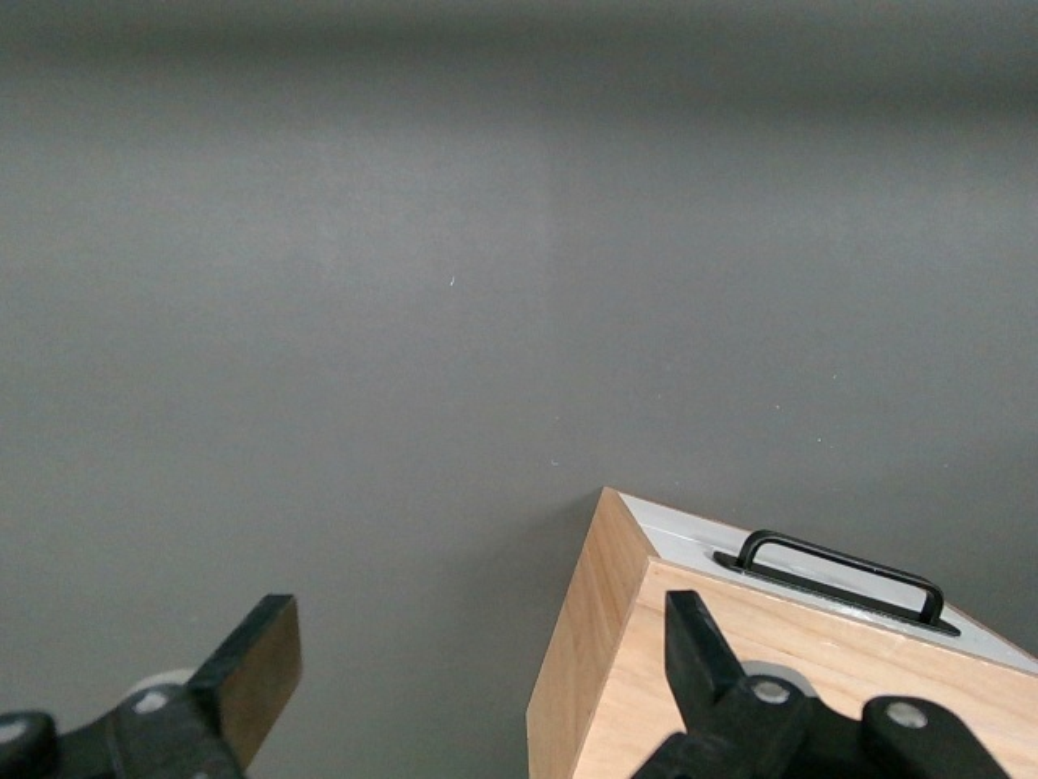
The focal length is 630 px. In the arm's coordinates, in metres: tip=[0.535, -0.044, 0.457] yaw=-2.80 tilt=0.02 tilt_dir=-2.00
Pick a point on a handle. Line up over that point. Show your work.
Handle: pixel (758, 539)
Spot straight below the gripper: (506, 427)
Gap right in the image ≈ 0.190 m
Gap up in the image ≈ -0.071 m
Image right, in the arm's axes = (cos(yaw), sin(yaw)) = (cos(-2.80), sin(-2.80)) = (-0.942, -0.335)
Image up, in the arm's axes = (-sin(yaw), cos(yaw)) = (0.335, -0.942)
Move = gap right × image right + gap up × image up = 0.190 × (-0.942, -0.335) + (-0.071) × (0.335, -0.942) = (-0.203, 0.003) m
Goal = tip + move = (0.535, -0.044) + (-0.203, 0.003) = (0.332, -0.041) m
Length of the move = √((-0.203)² + 0.003²) = 0.203 m
Lined up to begin with (within 0.02 m)? 0.203 ≥ 0.02, so no
